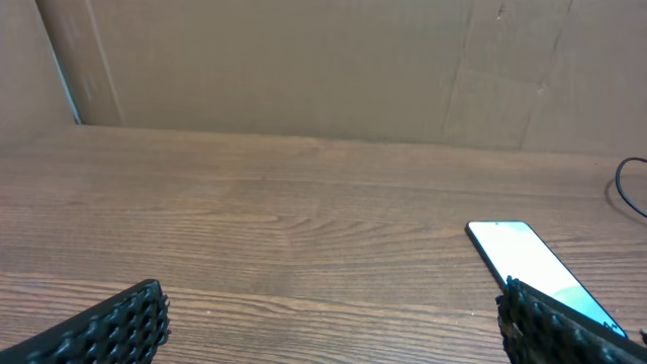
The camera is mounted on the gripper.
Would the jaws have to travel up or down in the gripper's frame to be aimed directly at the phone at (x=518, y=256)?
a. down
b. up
a. down
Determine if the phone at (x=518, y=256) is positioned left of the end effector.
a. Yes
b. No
b. No
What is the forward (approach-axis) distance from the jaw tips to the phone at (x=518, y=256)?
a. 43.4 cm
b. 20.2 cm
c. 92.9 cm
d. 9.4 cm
b. 20.2 cm
